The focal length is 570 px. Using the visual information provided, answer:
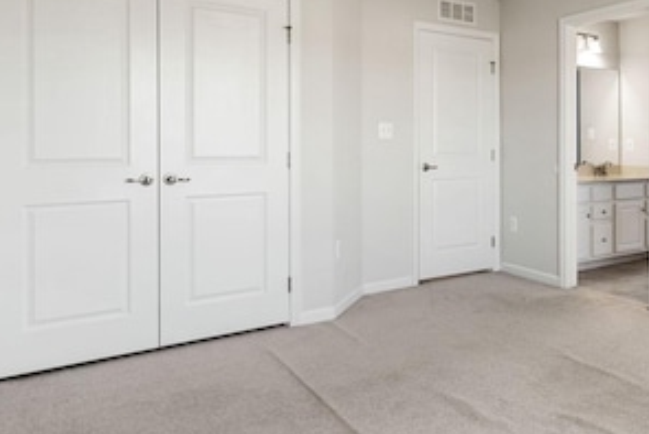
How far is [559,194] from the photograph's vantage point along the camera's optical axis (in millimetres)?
4173

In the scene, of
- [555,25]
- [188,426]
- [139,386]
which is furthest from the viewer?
[555,25]

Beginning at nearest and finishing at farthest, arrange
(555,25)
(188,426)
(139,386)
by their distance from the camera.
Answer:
(188,426)
(139,386)
(555,25)

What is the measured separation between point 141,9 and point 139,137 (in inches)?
27.1

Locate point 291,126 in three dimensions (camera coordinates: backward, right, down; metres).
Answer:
(-3.70, -0.17, -0.58)

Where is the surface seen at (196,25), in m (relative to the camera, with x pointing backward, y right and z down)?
(-3.42, -0.68, -1.11)

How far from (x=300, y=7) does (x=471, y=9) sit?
172cm

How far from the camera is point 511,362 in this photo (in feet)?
9.58

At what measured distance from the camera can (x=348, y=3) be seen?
395 cm

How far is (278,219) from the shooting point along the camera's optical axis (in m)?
3.76

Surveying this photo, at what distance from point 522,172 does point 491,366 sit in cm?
217

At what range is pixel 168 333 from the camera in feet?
11.8

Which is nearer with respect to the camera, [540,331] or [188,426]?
[188,426]

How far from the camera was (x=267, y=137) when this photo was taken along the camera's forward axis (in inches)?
144

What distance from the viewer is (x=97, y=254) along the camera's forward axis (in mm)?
3414

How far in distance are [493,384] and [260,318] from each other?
5.26 feet

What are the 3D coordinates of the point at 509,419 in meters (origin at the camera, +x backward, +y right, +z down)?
(-2.34, 0.78, 0.83)

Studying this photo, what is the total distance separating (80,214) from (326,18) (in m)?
1.78

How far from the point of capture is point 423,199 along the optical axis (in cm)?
458

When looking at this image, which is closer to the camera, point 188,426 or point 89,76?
point 188,426

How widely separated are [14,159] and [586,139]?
4.40m

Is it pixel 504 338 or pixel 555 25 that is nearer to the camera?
pixel 504 338

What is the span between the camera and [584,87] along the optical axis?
4983mm
